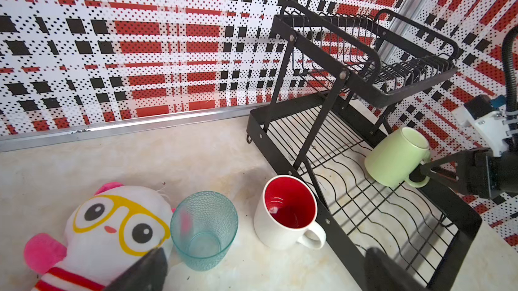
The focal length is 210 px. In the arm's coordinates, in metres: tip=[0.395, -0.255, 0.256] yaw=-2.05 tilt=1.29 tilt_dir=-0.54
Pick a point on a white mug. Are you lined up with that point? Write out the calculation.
White mug: at (285, 214)
Where the gripper would land, going straight down: below the picture
Error right in the picture ≈ 0.092 m
Error up in the picture ≈ 0.151 m
Picture right, in the arm's axes = (cos(yaw), sin(yaw)) = (cos(-2.05), sin(-2.05)) = (-0.461, -0.887)
Picture up, in the arm's axes = (-sin(yaw), cos(yaw)) = (0.887, -0.461)
Move = error right × picture right + error up × picture up = 0.092 × (-0.461, -0.887) + 0.151 × (0.887, -0.461) = (0.092, -0.151) m
Goal = tip + move = (0.395, -0.255) + (0.092, -0.151) = (0.487, -0.406) m
Length of the move = √(0.092² + (-0.151)²) = 0.177 m
Lined up (within 0.02 m)? 0.177 ≥ 0.02, so no
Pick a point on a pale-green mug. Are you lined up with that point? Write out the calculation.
Pale-green mug: at (397, 155)
Where the gripper would land, going straight down: below the picture
Error right in the picture ≈ 0.302 m
Error up in the picture ≈ 0.247 m
Picture right, in the arm's axes = (cos(yaw), sin(yaw)) = (cos(-2.05), sin(-2.05)) = (-0.461, -0.887)
Picture up, in the arm's axes = (-sin(yaw), cos(yaw)) = (0.887, -0.461)
Move = error right × picture right + error up × picture up = 0.302 × (-0.461, -0.887) + 0.247 × (0.887, -0.461) = (0.080, -0.382) m
Goal = tip + move = (0.395, -0.255) + (0.080, -0.382) = (0.475, -0.637) m
Length of the move = √(0.080² + (-0.382)²) = 0.390 m
Lined up (within 0.02 m)? 0.390 ≥ 0.02, so no
